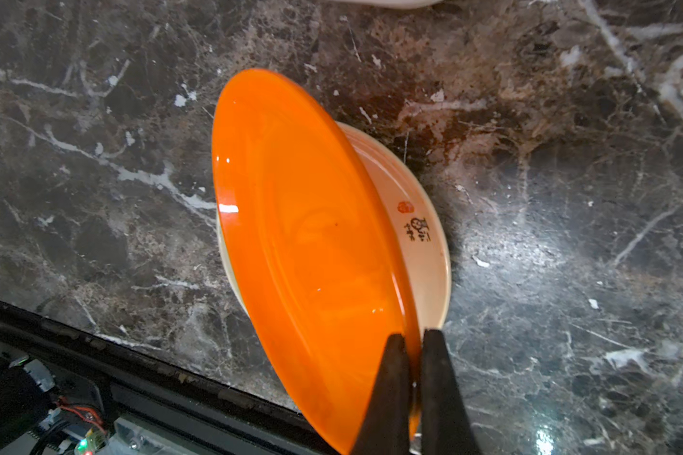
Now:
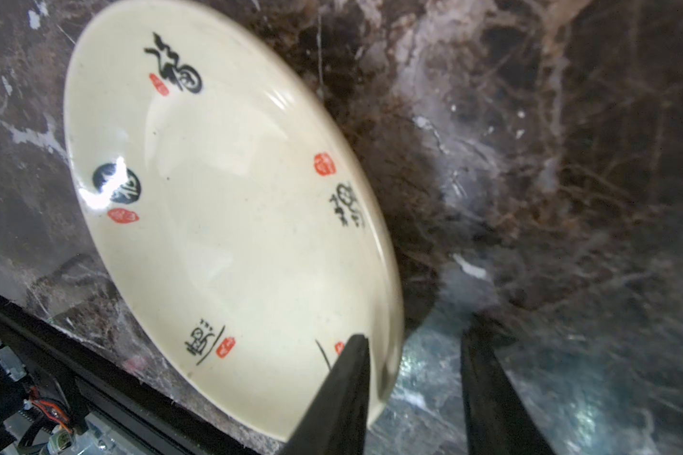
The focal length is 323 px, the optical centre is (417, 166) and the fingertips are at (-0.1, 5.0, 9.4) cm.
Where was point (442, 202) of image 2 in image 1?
[468, 228]
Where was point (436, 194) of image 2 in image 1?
[465, 224]
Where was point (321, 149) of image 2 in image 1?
[405, 198]
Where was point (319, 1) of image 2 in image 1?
[408, 125]
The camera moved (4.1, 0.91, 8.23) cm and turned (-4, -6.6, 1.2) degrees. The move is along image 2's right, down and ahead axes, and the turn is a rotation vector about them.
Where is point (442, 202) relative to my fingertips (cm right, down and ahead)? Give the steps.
Match in image 1: (468, 228)
Lens distortion: small
Without the rotation = (468, 228) rotated by (4, 6.6, -1.2) degrees = (507, 205)
Shift in x = 507 - 442 = 65 px
Pixels from centre = 507 - 417 = 90 px
Depth = (focal length · move right - pixels from centre · move ahead) / shift = (323 · 4.1 - 90 · 8.23) / 65 = (1324.3 - 740.7) / 65 = 583.6 / 65 = 9.0 cm
Right of the camera = (x - centre x) · depth / focal length = (442 - 417) · 9.0 / 323 = 0.7 cm
Down from the camera = (y - centre y) · depth / focal length = (202 - 166) · 9.0 / 323 = 1.0 cm
Offset = (right, down, depth) - fingertips = (0.7, 1.0, 9.0) - (-0.1, 5.0, 9.4) = (0.8, -4.0, -0.4) cm
Is that point where the fingertips would close? no
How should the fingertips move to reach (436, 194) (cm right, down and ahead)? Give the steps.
Match in image 1: (465, 224)
Lens distortion: small
Without the rotation = (465, 224) rotated by (4, 6.6, -1.2) degrees = (504, 201)
Shift in x = 504 - 436 = 68 px
Pixels from centre = 504 - 417 = 87 px
Depth = (focal length · move right - pixels from centre · move ahead) / shift = (323 · 4.1 - 87 · 8.23) / 68 = (1324.3 - 716.01) / 68 = 608.29 / 68 = 8.9 cm
Right of the camera = (x - centre x) · depth / focal length = (436 - 417) · 8.9 / 323 = 0.5 cm
Down from the camera = (y - centre y) · depth / focal length = (194 - 166) · 8.9 / 323 = 0.8 cm
Offset = (right, down, depth) - fingertips = (0.5, 0.8, 8.9) - (-0.1, 5.0, 9.4) = (0.6, -4.2, -0.5) cm
Is that point where the fingertips would close? no
